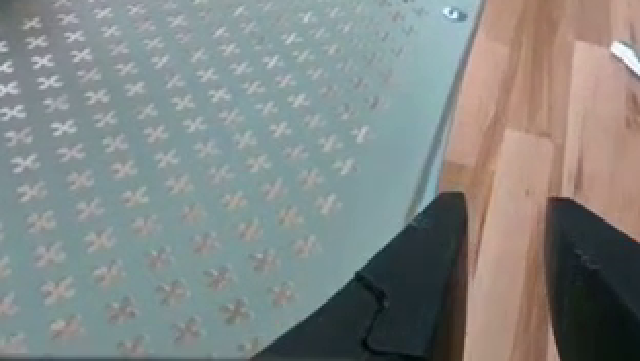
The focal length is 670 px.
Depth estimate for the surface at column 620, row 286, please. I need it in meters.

0.070 m

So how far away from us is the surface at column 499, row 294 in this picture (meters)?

0.355 m

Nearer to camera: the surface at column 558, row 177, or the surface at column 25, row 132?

The surface at column 25, row 132

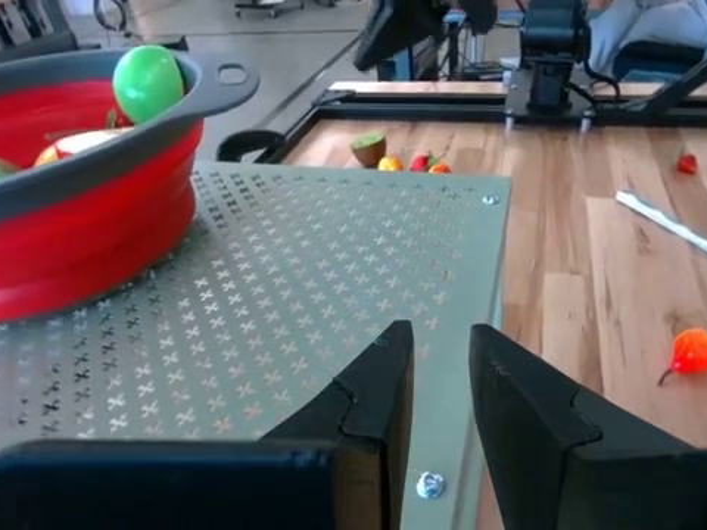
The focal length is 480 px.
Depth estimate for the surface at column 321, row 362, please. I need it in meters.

0.192 m

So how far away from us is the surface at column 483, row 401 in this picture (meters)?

0.089 m

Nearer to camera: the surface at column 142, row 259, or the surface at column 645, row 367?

The surface at column 142, row 259

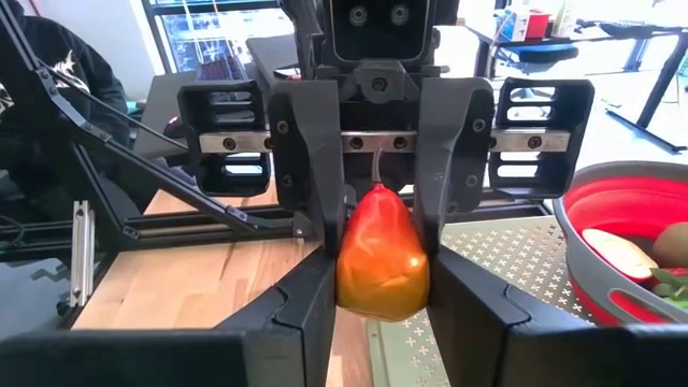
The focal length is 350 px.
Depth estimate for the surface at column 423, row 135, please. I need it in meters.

0.126 m

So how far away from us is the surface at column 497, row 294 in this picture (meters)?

0.069 m

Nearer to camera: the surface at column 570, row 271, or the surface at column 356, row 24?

The surface at column 356, row 24

